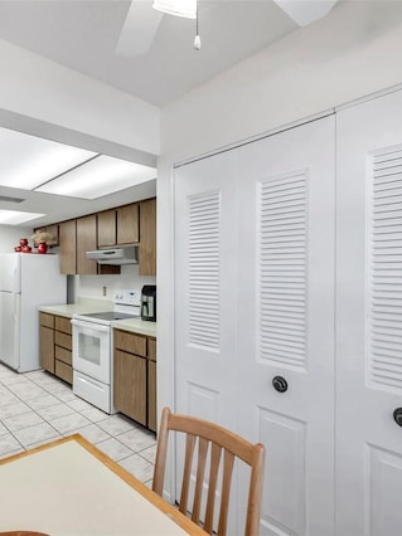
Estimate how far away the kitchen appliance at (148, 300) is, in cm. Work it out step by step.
Opposite edges: (148, 284), (148, 321)
Real size ≈ 37.1 cm
Size in pixels = 321 − 284 = 37 px
Focal length ≈ 340 px
Depth = focal length × real size / size in pixels = 340 × 37.1 / 37 = 340.9 cm
